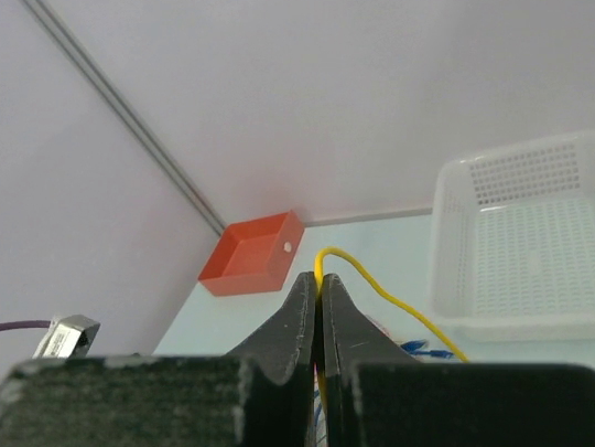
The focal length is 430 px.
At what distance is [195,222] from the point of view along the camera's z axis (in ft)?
3.722

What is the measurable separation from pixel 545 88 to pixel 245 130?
556mm

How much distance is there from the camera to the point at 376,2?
627 millimetres

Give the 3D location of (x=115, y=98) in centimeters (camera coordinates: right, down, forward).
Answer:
(-39.7, -27.2, 96.7)

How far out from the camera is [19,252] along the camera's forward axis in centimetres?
80.9

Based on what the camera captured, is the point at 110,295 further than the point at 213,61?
Yes

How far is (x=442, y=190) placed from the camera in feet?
2.333

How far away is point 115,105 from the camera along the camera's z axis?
97.2 centimetres

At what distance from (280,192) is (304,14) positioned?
1.358ft

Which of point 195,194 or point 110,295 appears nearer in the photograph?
point 110,295

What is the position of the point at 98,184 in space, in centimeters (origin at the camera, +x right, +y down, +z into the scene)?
(-42.2, -8.2, 94.0)

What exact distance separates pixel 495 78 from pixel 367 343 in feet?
2.188

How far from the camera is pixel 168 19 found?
2.571 feet

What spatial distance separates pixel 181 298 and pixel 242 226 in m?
0.235

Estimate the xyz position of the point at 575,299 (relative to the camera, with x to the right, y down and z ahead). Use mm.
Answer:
(379, 103, 559)

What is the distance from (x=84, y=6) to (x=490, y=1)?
720mm

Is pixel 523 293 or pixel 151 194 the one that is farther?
pixel 151 194

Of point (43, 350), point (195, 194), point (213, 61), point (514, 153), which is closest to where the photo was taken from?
point (43, 350)

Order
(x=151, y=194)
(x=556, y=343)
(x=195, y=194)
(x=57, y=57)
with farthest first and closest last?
(x=195, y=194)
(x=151, y=194)
(x=57, y=57)
(x=556, y=343)

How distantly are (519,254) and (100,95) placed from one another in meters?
0.895

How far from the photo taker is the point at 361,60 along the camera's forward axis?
0.697 metres

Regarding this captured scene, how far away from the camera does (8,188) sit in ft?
2.643

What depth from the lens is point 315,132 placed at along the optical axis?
840mm
